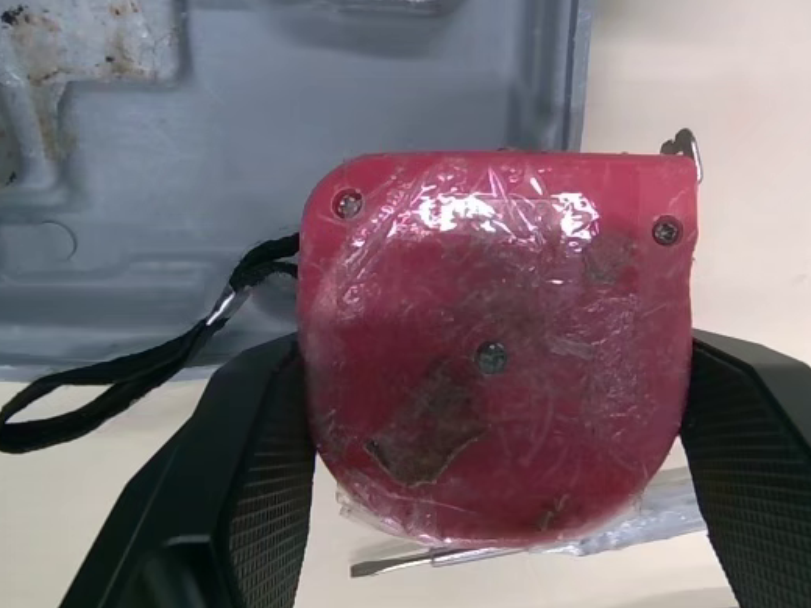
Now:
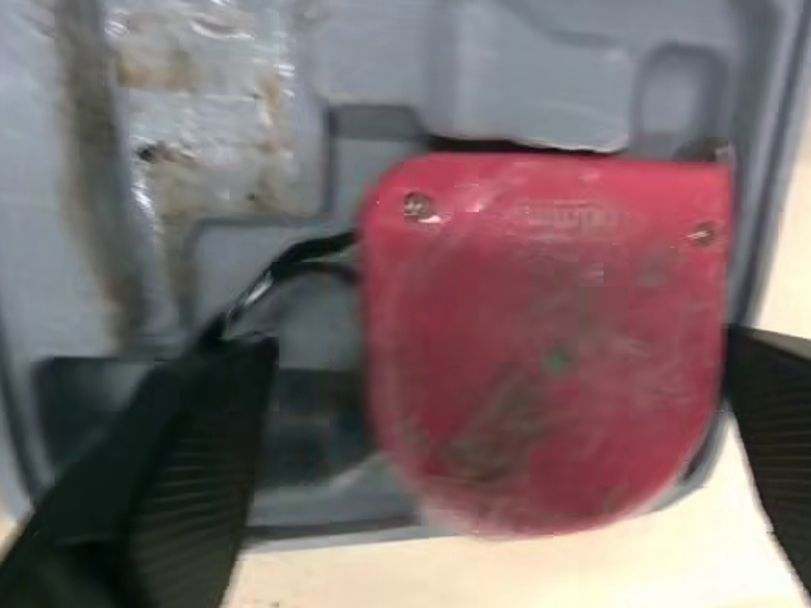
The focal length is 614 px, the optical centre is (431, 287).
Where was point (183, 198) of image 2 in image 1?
[47, 60]
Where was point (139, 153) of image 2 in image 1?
[1, 16]
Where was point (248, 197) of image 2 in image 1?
[107, 59]
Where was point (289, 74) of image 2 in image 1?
out of view
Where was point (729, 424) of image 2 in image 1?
hidden
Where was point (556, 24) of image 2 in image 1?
out of view
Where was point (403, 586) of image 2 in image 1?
hidden
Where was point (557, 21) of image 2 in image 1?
out of view
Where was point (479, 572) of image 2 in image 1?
hidden
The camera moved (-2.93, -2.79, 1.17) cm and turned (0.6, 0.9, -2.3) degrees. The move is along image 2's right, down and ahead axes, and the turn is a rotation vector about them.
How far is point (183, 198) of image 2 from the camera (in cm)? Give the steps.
Match in image 1: (47, 60)
Lens distortion: small
Corrected for the turn = (47, 60) rotated by (-0.6, -0.9, 2.3) degrees = (44, 50)
Disparity in y = 50 − 198 = -148 px
Pixels from centre = 50 − 287 = -237 px
Depth = (focal length × move down − pixels from centre × move ahead) / disparity = (614 × (-2.79) − (-237) × 1.17) / (-148) = (-1713.06 − (-277.29)) / (-148) = -1435.77 / (-148) = 9.7 cm
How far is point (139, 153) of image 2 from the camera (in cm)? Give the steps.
Match in image 1: (1, 16)
Lens distortion: small
Corrected for the turn = (1, 16) rotated by (-0.6, -0.9, 2.3) degrees = (0, 3)
Disparity in y = 3 − 153 = -150 px
Pixels from centre = 3 − 287 = -284 px
Depth = (focal length × move down − pixels from centre × move ahead) / disparity = (614 × (-2.79) − (-284) × 1.17) / (-150) = (-1713.06 − (-332.28)) / (-150) = -1380.78 / (-150) = 9.2 cm
